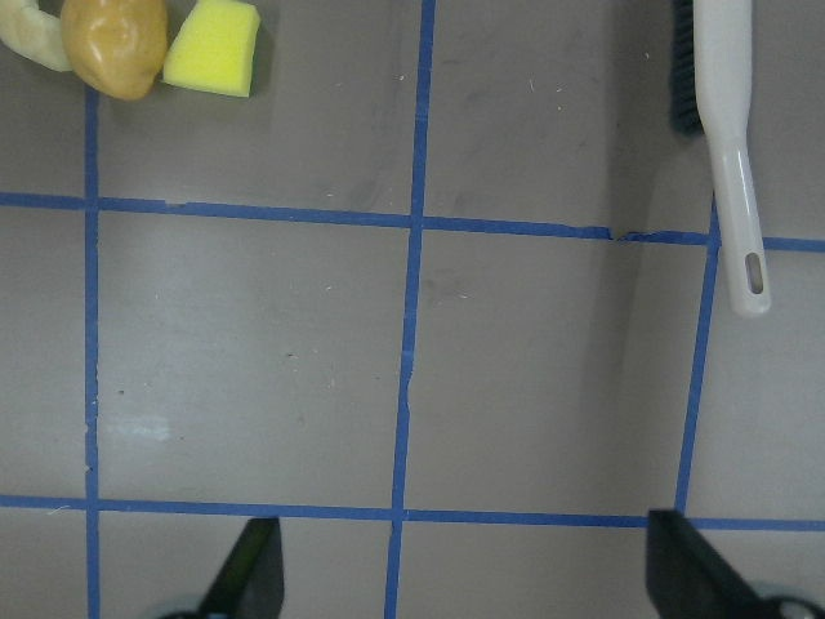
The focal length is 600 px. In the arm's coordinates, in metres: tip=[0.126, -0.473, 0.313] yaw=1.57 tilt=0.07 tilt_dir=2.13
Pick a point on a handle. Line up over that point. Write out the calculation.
Handle: at (743, 250)
Where the gripper would land: (411, 358)
Gap right in the picture: about 0.216 m
Gap up in the picture: about 0.077 m
Picture right, in the arm's axes = (cos(yaw), sin(yaw)) = (cos(1.57), sin(1.57)) = (0.001, 1.000)
Picture up, in the arm's axes = (-sin(yaw), cos(yaw)) = (-1.000, 0.001)
Move = gap right * picture right + gap up * picture up = 0.216 * (0.001, 1.000) + 0.077 * (-1.000, 0.001) = (-0.077, 0.216) m
New position = tip + move = (0.126, -0.473) + (-0.077, 0.216) = (0.049, -0.257) m
Distance to move = sqrt((-0.077)^2 + 0.216^2) = 0.229 m
Lined up already (within 0.02 m)? 0.229 >= 0.02, so no
